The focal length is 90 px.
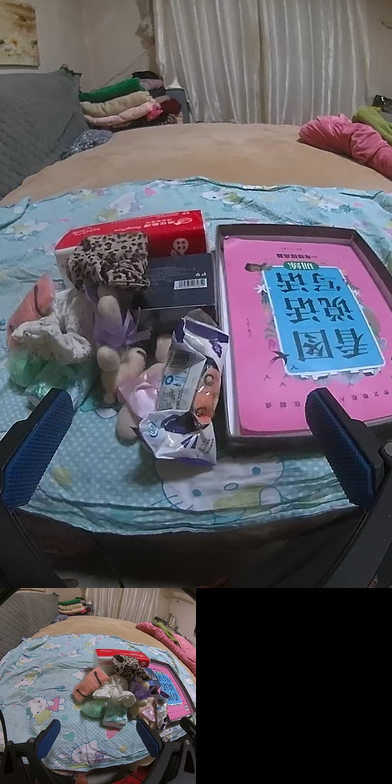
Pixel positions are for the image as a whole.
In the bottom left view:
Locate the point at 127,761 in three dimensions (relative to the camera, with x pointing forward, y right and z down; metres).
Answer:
(0.163, 0.074, 0.183)

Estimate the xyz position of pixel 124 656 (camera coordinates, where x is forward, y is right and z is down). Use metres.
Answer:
(0.235, 0.072, -0.081)

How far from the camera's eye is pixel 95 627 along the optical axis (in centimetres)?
71.8

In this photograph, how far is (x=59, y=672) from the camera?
11.89 inches

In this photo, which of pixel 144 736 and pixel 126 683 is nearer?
pixel 144 736

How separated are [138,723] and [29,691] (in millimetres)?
283

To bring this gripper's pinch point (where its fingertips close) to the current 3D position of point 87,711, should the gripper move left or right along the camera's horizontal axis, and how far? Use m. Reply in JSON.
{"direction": "left", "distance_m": 0.025}

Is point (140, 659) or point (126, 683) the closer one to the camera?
point (126, 683)

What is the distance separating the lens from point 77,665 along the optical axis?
33.0cm

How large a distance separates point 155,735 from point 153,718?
14.6 centimetres

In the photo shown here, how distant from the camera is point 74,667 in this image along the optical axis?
0.326 meters

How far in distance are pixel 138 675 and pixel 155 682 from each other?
8.6 cm

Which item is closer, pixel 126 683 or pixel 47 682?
pixel 126 683

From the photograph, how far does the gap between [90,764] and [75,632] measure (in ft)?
2.387

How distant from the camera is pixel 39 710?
0.643 feet

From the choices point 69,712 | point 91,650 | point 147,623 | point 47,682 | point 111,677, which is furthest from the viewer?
point 147,623

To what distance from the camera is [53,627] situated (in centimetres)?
71.2

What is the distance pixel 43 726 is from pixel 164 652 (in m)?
0.887

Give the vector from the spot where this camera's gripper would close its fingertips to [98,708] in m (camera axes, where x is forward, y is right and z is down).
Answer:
(0.063, -0.001, 0.002)

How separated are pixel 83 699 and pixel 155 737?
184 millimetres

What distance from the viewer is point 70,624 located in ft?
2.620

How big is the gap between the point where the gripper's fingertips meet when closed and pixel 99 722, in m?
0.081

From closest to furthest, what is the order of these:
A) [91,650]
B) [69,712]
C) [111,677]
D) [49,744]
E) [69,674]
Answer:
[49,744] < [69,712] < [111,677] < [69,674] < [91,650]

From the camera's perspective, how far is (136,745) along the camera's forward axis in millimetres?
173

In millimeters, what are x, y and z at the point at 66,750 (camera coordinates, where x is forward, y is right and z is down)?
(152, -67, 135)

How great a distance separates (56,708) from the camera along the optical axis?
0.681 feet

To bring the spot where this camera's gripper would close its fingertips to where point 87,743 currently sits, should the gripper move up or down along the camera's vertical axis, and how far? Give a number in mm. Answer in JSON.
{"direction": "down", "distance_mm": 74}
